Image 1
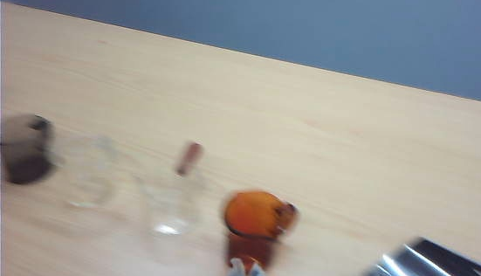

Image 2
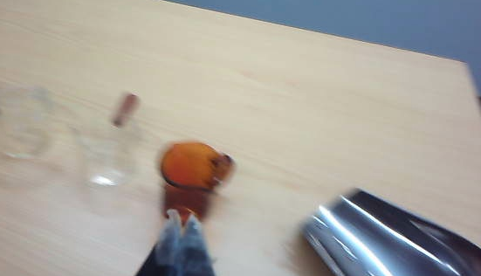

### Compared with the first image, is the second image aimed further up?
no

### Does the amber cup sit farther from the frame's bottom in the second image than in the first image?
yes

